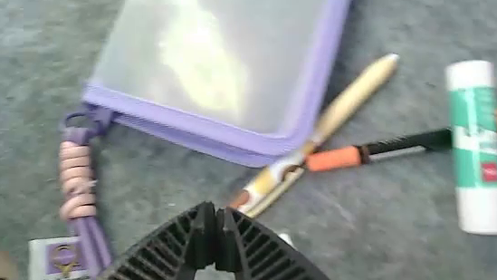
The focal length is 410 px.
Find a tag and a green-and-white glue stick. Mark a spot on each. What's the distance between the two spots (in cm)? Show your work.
Tag: at (58, 274), depth ≈ 20.4 cm
Green-and-white glue stick: at (481, 195), depth ≈ 19.8 cm
Offset across the image ≈ 21.1 cm
Depth offset = 20.4 − 19.8 = 0.6 cm
Straight-line distance = √(offset across the image² + depth offset²) = √(21.1² + 0.6²) = 21.1 cm
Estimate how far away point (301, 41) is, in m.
0.258
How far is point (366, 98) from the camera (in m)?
0.240
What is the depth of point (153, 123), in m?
0.243
